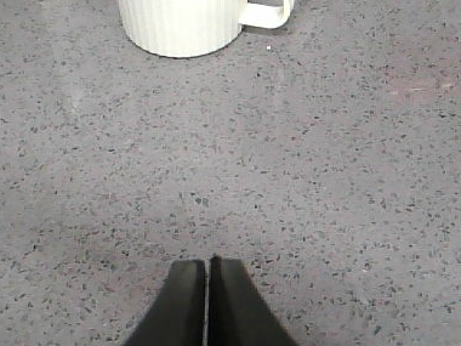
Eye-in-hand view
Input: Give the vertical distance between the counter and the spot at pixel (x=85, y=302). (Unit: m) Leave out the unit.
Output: 0.000
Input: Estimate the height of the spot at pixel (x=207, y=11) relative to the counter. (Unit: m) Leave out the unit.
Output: 0.031
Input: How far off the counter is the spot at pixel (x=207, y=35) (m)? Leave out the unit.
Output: 0.015
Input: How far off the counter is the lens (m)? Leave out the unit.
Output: 0.222
